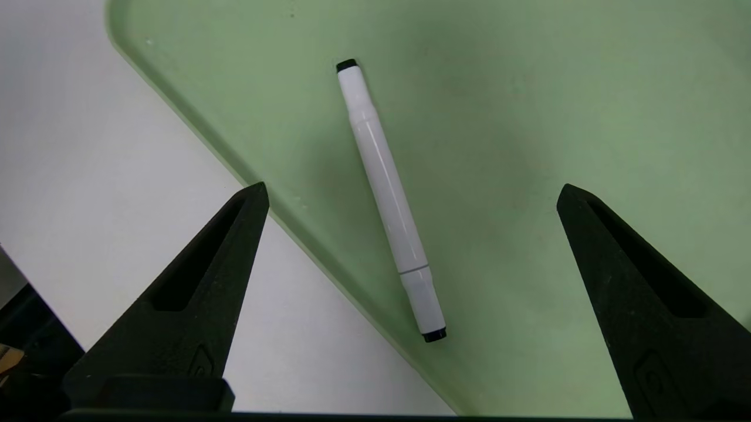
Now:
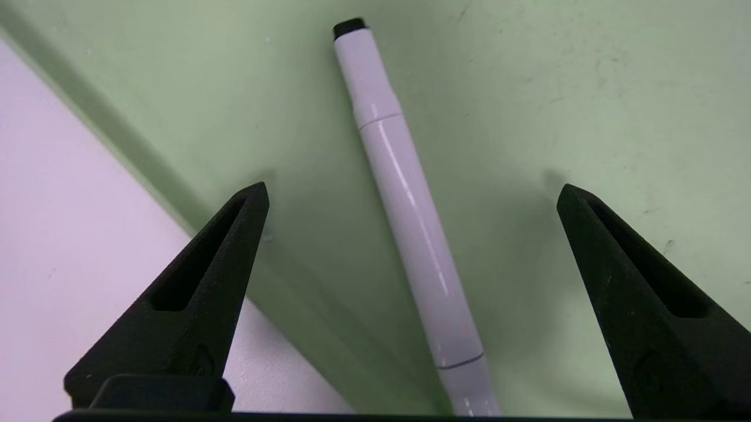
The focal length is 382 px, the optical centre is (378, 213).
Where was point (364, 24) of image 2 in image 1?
[356, 63]
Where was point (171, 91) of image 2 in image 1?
[238, 107]
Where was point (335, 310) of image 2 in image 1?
[339, 242]
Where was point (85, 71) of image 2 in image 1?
[188, 97]
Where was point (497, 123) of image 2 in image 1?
[443, 122]
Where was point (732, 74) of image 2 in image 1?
[606, 84]
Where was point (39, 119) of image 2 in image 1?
[162, 128]
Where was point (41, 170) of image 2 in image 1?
[163, 158]
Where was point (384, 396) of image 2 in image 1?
[369, 296]
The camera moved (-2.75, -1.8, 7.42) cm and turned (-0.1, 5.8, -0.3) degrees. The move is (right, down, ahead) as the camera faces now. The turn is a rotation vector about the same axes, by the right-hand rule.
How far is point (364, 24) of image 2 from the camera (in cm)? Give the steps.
Same point in image 1: (356, 63)
Lens distortion: small
Without the rotation = (356, 63) rotated by (0.1, -5.8, 0.3) degrees = (318, 60)
Shift in x = 318 - 364 = -46 px
Pixels from centre = 318 - 378 = -60 px
Depth = (focal length × move right - pixels from centre × move ahead) / shift = (382 × (-2.75) - (-60) × 7.42) / (-46) = (-1050.5 - (-445.2)) / (-46) = -605.3 / (-46) = 13.2 cm
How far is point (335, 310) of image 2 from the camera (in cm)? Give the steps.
Same point in image 1: (339, 242)
Lens distortion: small
Without the rotation = (339, 242) rotated by (0.1, -5.8, 0.3) degrees = (299, 241)
Shift in y = 241 - 310 = -69 px
Pixels from centre = 241 - 213 = 28 px
Depth = (focal length × move down - pixels from centre × move ahead) / shift = (382 × (-1.8) - 28 × 7.42) / (-69) = (-687.6 - 207.76) / (-69) = -895.36 / (-69) = 13.0 cm
